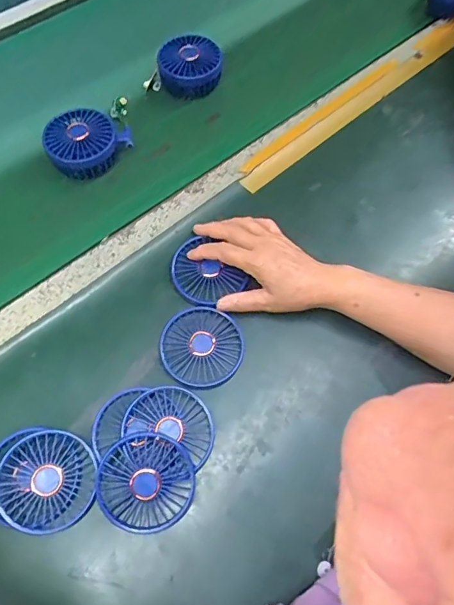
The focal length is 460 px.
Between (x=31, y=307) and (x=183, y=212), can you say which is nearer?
(x=31, y=307)

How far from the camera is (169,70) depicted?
0.614 meters

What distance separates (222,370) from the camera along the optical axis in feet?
1.571

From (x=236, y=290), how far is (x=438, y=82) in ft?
1.675

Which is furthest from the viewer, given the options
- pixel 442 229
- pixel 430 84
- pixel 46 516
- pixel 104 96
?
pixel 104 96

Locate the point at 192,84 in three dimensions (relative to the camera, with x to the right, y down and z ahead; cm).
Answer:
(-4.6, -29.3, 61.7)

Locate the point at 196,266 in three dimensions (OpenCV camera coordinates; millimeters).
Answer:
(-34, -40, 516)

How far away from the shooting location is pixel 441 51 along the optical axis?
0.815m

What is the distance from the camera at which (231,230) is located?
0.515 meters

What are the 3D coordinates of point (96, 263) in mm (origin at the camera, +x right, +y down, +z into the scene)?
(-148, -44, 522)

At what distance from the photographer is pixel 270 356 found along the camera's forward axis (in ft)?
1.606

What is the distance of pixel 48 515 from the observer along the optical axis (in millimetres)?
411

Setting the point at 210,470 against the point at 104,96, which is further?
the point at 104,96

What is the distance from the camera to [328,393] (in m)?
0.479

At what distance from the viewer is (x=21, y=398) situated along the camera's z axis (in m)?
0.466

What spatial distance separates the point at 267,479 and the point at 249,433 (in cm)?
4.6

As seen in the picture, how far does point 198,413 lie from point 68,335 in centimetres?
16.2

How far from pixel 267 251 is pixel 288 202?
0.117 metres

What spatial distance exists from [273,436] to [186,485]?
9.8 centimetres

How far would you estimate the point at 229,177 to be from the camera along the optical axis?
574 mm

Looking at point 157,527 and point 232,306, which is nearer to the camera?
point 157,527

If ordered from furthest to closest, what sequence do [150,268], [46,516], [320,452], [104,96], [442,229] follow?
[104,96], [442,229], [150,268], [320,452], [46,516]

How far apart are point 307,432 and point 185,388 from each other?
132 millimetres
